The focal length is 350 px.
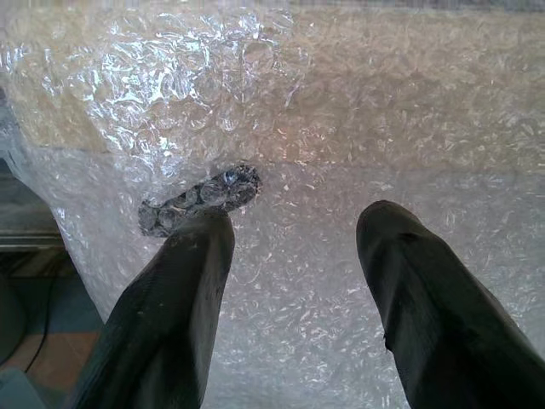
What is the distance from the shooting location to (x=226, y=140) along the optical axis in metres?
0.13

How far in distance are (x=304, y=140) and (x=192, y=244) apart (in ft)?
0.24

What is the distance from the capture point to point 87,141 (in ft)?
0.46

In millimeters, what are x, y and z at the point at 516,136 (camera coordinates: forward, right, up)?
(127, 89, 25)

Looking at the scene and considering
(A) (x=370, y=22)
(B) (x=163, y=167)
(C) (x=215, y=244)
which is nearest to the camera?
(C) (x=215, y=244)

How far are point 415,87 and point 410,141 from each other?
0.065ft

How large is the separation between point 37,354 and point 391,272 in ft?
2.41

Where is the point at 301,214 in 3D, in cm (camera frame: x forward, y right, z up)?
(15.0, 1.1, -0.5)

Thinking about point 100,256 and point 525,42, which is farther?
point 100,256

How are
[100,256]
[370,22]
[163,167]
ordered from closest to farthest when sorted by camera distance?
[370,22], [163,167], [100,256]

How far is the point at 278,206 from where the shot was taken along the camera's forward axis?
147mm

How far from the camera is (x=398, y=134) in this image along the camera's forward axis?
13.1cm

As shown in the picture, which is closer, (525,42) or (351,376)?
(525,42)

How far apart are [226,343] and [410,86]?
159 mm

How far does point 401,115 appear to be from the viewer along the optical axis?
0.420ft

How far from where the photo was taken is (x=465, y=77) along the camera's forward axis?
4.71 inches

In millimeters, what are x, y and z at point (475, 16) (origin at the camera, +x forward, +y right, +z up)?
(114, 67, 62)

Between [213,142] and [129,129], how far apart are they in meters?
0.03

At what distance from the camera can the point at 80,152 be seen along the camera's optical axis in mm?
144

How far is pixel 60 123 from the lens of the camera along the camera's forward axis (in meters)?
0.14

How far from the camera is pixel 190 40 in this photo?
0.397 feet

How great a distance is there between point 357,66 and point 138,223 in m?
0.11
